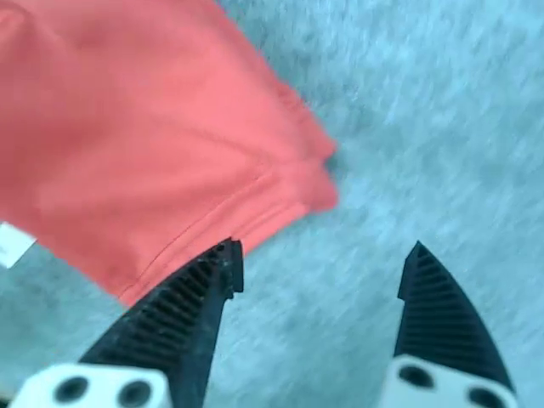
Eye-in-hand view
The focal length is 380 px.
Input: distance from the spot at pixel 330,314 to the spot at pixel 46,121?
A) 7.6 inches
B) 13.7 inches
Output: A
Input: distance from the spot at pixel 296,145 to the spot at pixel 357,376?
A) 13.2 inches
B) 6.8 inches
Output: B
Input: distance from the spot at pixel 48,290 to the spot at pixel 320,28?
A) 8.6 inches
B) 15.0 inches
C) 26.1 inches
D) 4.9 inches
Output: A
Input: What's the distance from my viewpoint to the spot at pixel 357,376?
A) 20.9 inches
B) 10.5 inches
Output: B
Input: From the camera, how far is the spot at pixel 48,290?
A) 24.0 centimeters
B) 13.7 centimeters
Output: A
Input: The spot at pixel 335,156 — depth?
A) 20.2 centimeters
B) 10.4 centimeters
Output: A
